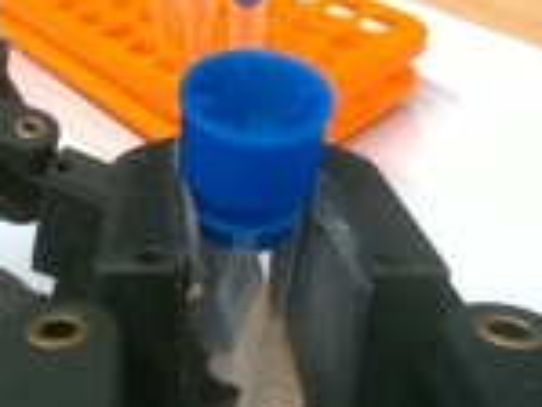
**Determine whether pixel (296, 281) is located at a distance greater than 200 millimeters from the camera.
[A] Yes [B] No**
B

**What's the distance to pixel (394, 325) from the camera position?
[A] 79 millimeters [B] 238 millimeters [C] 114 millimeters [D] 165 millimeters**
A

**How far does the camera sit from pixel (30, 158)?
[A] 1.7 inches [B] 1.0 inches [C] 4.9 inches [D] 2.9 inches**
C

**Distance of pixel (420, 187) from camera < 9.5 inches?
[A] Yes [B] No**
B

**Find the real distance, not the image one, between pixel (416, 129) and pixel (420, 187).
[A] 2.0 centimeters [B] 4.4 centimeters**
B

